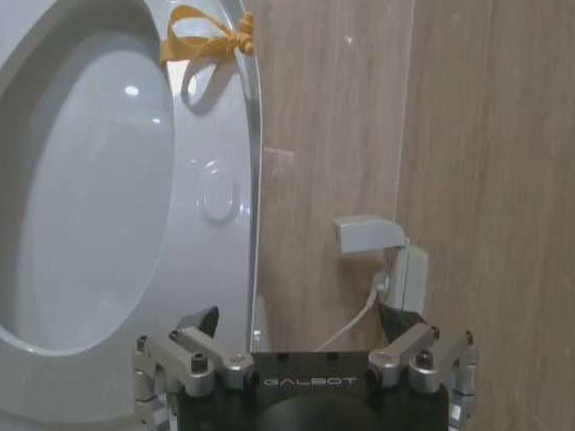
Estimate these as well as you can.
<question>Less than 1 m from the camera: is that where the surface at (431,250) is?</question>
<answer>Yes.</answer>
<question>Which of these two is further from the camera: the surface at (338,155), the surface at (66,121)? Use a full sentence.</question>
<answer>Of the pair the surface at (338,155) and the surface at (66,121), the one farther out is the surface at (338,155).</answer>
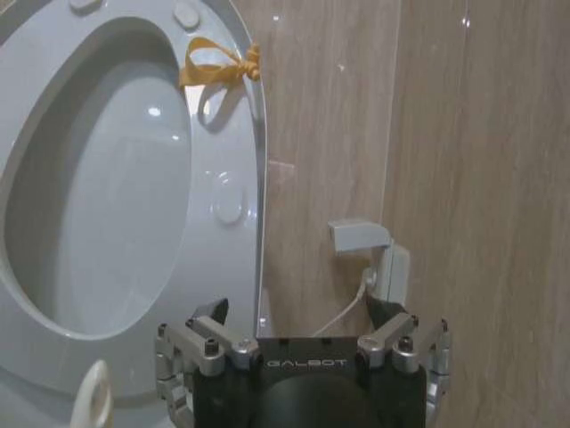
<question>Less than 0.28 m from the camera: is that where the surface at (491,319) is?</question>
<answer>No.</answer>
<question>Which of these two is further from the camera: the surface at (257,218), the surface at (332,176)? Use a full sentence.</question>
<answer>Of the pair the surface at (257,218) and the surface at (332,176), the one farther out is the surface at (332,176).</answer>
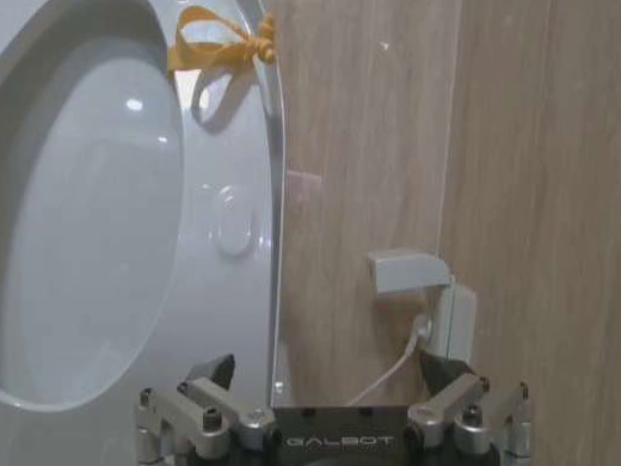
<question>Less than 1 m from the camera: is that where the surface at (287,11) is?</question>
<answer>Yes.</answer>
<question>Which of these two is further from the camera: the surface at (47,92), the surface at (158,350)? Use a full sentence.</question>
<answer>Of the pair the surface at (47,92) and the surface at (158,350), the one farther out is the surface at (47,92).</answer>
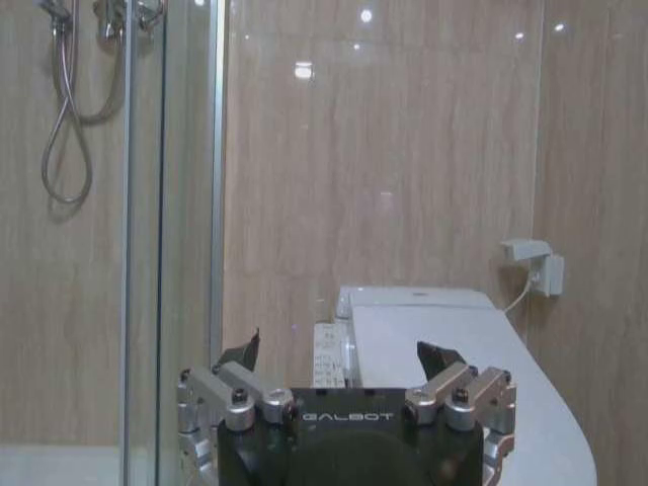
<question>Less than 0.4 m from the camera: is that where the surface at (199,336) is?</question>
<answer>No.</answer>
<question>Which of these two is further from the camera: the surface at (240,152), the surface at (402,301)? Use a full sentence.</question>
<answer>Of the pair the surface at (240,152) and the surface at (402,301), the one farther out is the surface at (240,152).</answer>
